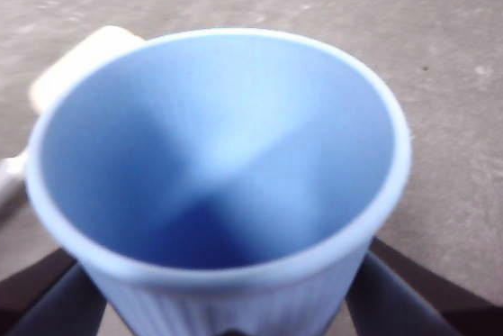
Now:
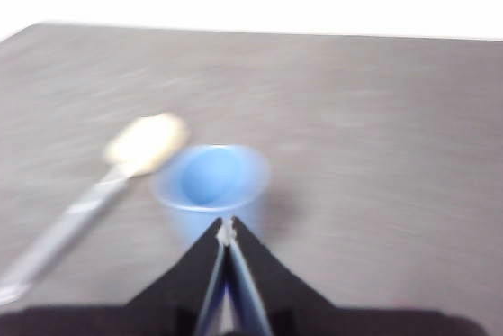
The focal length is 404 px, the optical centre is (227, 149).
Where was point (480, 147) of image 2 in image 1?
out of view
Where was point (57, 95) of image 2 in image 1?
out of view
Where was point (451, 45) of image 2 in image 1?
out of view
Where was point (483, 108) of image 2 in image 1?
out of view
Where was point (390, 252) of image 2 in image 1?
out of view
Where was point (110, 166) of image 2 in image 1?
[28, 123]
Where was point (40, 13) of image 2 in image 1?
out of view
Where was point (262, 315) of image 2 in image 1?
on the gripper
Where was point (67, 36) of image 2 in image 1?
out of view
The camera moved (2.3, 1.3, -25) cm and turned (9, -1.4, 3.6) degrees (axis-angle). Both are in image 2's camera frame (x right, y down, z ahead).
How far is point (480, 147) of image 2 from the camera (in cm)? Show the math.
In image 1: out of view, so can't triangulate
Depth ≈ 48.0 cm
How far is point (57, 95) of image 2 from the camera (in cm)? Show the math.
In image 1: out of view, so can't triangulate
Depth ≈ 71.0 cm
